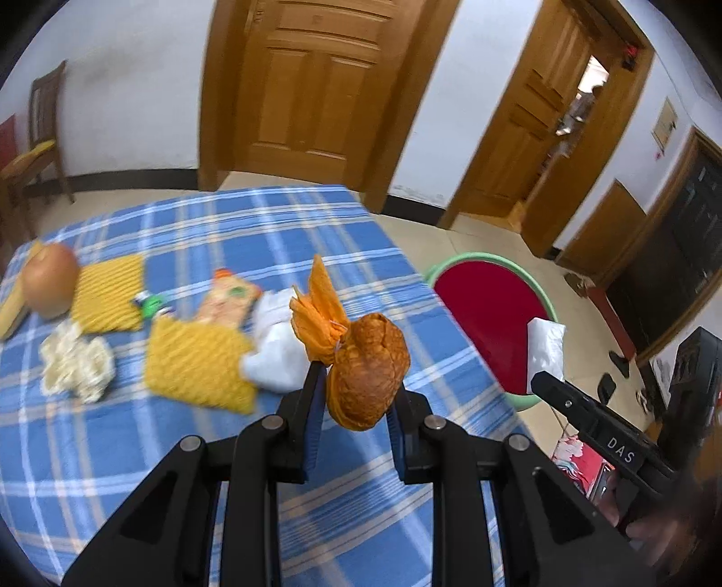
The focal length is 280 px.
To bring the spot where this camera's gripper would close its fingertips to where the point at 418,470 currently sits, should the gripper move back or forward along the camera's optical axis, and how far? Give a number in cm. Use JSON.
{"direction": "back", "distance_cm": 6.7}

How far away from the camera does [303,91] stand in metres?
1.082

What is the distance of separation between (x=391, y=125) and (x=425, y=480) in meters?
1.341

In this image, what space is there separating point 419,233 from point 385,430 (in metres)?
1.352

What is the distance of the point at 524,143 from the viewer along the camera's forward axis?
1420 millimetres

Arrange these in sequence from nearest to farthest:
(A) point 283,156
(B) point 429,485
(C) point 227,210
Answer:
1. (B) point 429,485
2. (C) point 227,210
3. (A) point 283,156

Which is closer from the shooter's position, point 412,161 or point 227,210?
point 227,210

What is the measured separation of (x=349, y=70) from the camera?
1.007 meters

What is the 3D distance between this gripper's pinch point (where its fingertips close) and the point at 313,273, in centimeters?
5.1

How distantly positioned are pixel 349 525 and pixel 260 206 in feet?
1.144

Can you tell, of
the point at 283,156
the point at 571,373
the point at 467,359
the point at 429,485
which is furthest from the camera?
the point at 283,156

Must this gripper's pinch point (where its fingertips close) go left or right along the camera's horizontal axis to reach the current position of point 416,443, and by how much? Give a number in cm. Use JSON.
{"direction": "right", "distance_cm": 1.7}

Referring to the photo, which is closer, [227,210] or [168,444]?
[168,444]

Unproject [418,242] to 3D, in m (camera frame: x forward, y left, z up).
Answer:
(1.371, -0.312, 0.288)

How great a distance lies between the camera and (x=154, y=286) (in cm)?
21.0

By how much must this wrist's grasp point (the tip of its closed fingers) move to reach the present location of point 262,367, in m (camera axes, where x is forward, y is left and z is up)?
(0.022, 0.055, -0.005)

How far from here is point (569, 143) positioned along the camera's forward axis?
6.261 feet

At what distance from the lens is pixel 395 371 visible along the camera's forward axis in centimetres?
8.7

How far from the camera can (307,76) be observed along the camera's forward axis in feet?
3.340

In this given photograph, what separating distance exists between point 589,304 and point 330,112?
221.8 centimetres

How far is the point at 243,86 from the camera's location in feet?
3.308

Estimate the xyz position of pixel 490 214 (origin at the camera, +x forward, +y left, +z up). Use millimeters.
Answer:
(1885, -1015, 644)

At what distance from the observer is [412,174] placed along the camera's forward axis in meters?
1.275

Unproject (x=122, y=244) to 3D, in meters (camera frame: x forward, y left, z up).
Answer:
(0.225, 0.264, 0.061)

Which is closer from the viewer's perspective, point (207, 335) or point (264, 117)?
point (207, 335)

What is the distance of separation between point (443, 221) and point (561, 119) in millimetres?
1333

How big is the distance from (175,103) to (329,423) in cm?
143.1
